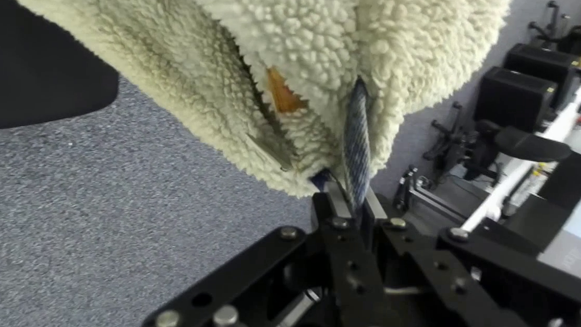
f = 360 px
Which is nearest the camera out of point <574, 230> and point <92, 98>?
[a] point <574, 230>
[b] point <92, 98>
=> [b]
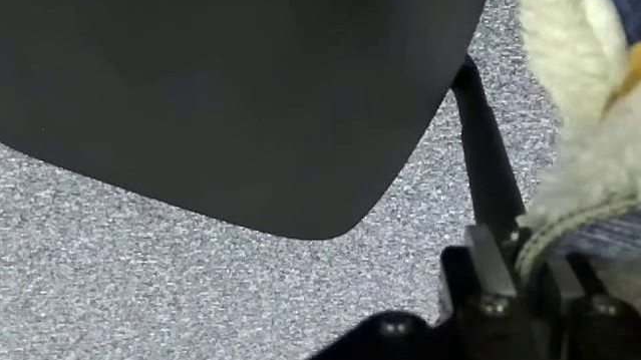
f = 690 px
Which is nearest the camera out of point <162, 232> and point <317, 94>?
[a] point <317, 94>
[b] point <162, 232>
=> [a]
